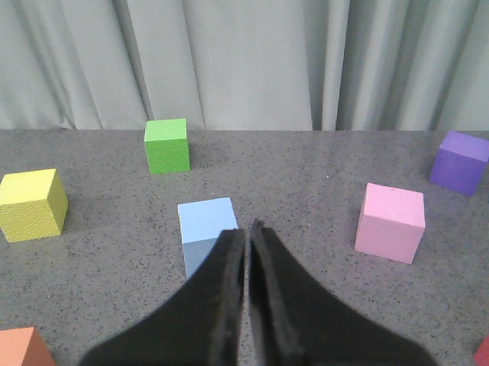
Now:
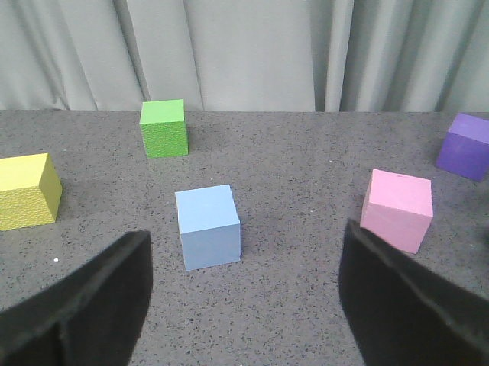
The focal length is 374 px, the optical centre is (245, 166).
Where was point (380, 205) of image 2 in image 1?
[374, 217]
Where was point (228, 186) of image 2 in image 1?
[228, 199]
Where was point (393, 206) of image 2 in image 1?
[387, 217]
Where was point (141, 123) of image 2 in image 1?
[145, 140]
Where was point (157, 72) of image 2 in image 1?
[160, 93]
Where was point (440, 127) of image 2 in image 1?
[433, 145]
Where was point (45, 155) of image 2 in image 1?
[53, 170]
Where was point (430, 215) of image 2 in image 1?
[422, 226]
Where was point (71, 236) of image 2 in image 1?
[76, 248]
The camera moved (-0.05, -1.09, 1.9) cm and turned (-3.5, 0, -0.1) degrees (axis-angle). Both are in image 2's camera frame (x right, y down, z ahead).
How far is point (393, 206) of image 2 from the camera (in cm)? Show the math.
Match in image 1: (387, 217)
Lens distortion: small
With the camera's turn undone = (387, 217) rotated by (3.5, 0, 0.1) degrees = (386, 194)
Disparity in y = 194 - 206 = -12 px
Pixels from centre = 194 - 166 = 28 px
Depth = (focal length * move down - pixels from centre * move ahead) / disparity = (374 * (-1.09) - 28 * 1.9) / (-12) = (-407.66 - 53.2) / (-12) = -460.86 / (-12) = 38.4 cm
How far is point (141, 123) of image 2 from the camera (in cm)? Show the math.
Match in image 1: (145, 140)
Lens distortion: small
With the camera's turn undone = (145, 140) rotated by (3.5, 0, 0.1) degrees = (144, 117)
Disparity in y = 117 - 123 = -6 px, too small to triangulate
Depth: about 51.4 cm
